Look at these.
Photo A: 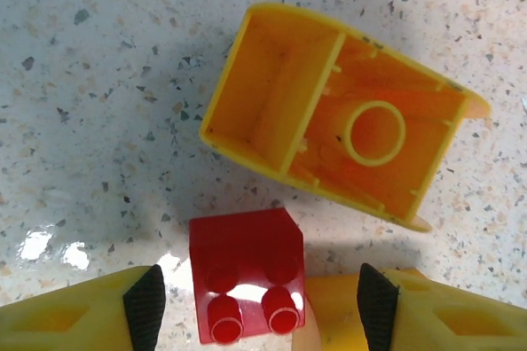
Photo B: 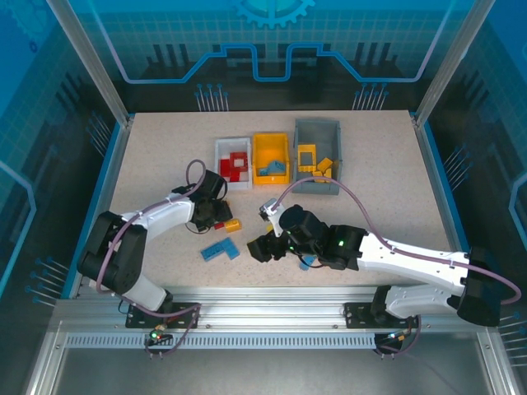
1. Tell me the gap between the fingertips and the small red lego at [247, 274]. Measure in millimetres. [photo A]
Roughly 5 mm
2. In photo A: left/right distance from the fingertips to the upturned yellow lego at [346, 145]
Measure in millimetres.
Right: 17 mm
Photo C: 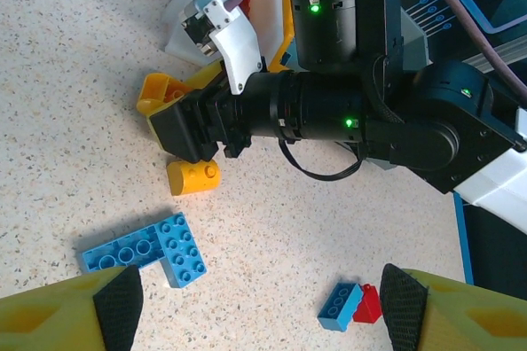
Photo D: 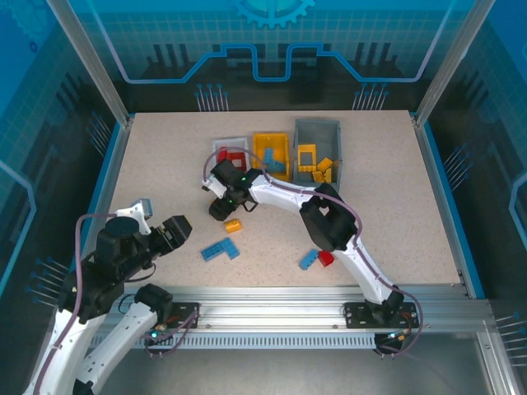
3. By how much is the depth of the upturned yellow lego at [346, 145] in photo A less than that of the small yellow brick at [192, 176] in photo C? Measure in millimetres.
269 mm
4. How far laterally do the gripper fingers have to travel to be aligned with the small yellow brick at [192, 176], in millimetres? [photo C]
Left: 68 mm
